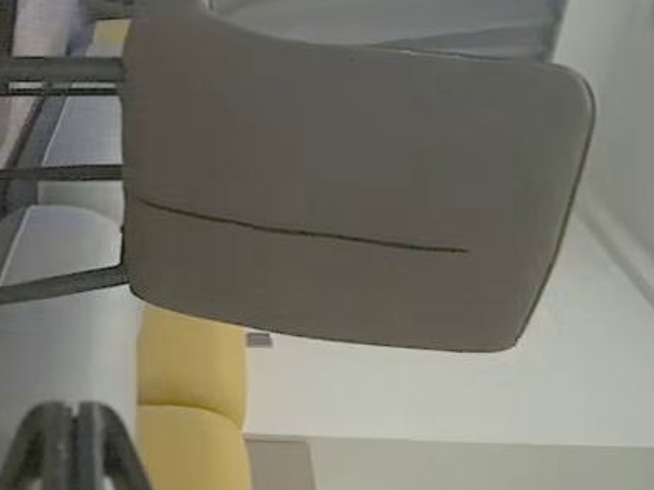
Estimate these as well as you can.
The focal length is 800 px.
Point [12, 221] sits 1.71 m from the camera.
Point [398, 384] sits 2.97 m from the camera.
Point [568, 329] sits 3.43 m from the camera.
